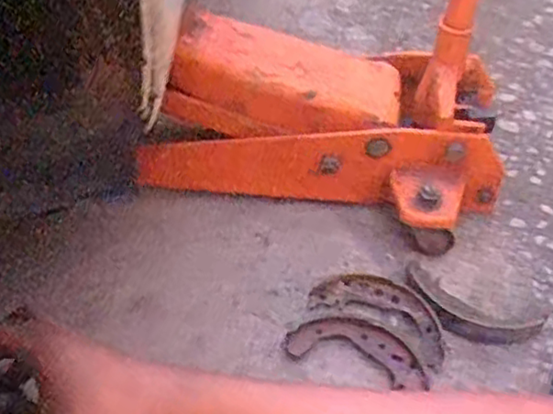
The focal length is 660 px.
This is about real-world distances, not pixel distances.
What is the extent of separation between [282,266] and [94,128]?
15.48 inches

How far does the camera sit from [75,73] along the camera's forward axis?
51.6 centimetres

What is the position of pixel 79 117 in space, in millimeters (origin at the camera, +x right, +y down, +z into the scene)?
(-162, -73, 541)

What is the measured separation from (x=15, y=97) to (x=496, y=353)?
60.1 cm

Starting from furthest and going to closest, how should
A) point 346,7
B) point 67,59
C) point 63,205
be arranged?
1. point 346,7
2. point 63,205
3. point 67,59

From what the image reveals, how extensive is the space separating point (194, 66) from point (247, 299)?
0.302 meters

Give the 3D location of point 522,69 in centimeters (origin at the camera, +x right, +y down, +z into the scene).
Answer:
(42.1, -23.7, 115.2)

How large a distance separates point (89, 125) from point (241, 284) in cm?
36.7

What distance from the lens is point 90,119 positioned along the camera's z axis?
54.5cm

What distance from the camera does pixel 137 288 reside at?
2.647 ft

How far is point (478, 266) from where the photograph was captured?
0.871 metres

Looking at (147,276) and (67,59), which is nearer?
(67,59)

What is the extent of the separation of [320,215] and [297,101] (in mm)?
173

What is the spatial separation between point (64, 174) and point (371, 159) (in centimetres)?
43.0

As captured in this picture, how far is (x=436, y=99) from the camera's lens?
2.732 ft

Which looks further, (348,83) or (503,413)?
(348,83)

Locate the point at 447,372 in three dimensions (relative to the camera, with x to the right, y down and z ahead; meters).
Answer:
(0.198, 0.192, 0.776)

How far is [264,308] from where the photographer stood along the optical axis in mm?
842

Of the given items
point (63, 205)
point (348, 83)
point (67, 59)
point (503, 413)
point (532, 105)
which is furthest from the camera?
point (532, 105)

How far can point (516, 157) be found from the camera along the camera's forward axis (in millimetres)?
1003

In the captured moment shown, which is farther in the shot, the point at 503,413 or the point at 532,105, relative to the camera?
the point at 532,105

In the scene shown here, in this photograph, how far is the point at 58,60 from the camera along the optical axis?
20.00 inches

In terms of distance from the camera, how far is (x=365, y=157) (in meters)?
0.865
